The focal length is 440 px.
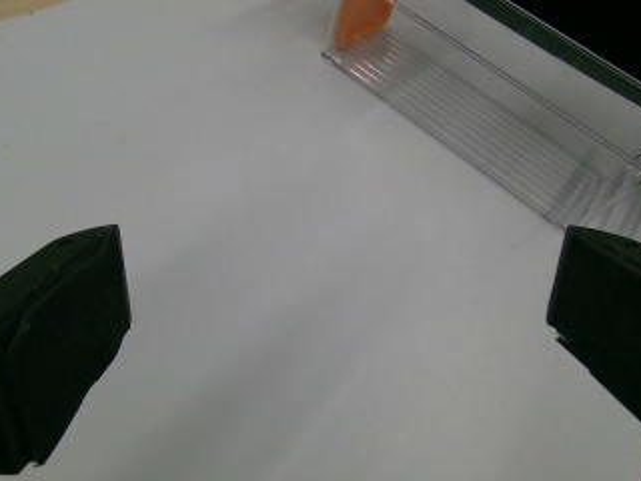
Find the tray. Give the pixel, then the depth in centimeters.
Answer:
(509, 111), 39.6 centimeters

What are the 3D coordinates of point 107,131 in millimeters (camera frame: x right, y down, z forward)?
(-138, -70, 275)

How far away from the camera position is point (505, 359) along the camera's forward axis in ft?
0.84

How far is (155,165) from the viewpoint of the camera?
0.27 meters

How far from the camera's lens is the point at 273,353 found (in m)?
0.22

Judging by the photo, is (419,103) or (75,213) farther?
(419,103)

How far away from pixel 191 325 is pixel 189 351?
1.4cm

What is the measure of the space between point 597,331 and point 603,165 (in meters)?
0.37

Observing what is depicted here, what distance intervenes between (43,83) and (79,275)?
28.2 cm

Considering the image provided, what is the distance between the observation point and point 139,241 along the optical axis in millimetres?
239

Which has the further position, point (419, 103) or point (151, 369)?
point (419, 103)

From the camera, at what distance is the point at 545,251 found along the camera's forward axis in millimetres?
314

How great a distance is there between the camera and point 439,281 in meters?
0.28

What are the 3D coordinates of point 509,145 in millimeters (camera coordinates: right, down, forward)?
(159, -80, 368)

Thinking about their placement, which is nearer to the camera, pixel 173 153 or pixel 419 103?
pixel 173 153

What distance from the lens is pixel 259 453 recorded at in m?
0.20

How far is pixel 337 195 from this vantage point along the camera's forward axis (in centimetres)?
29.3

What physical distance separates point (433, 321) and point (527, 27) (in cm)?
27.3
